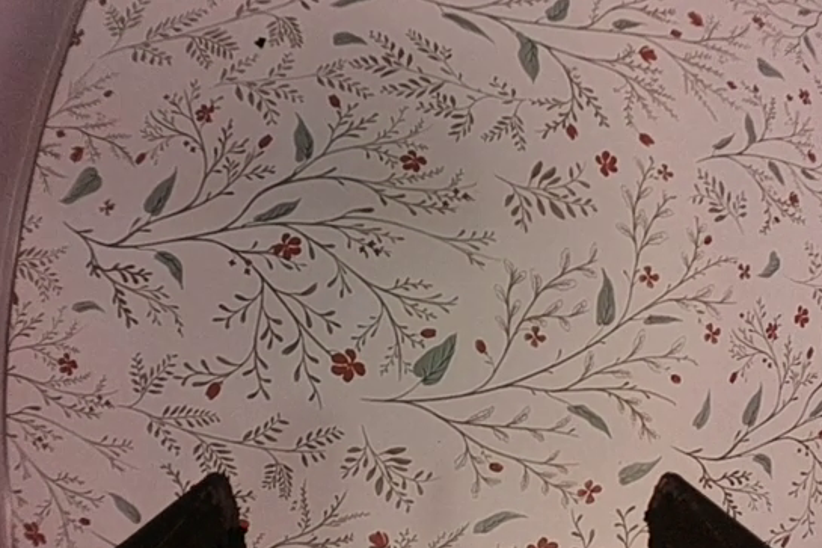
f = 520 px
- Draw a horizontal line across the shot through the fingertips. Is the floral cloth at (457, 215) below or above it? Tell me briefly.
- The floral cloth at (457, 215) appears above the fingertips in the shot.
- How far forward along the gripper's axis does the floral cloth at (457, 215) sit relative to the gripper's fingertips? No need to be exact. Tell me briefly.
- Something like 22 cm.
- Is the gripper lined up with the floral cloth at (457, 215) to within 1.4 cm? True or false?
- false
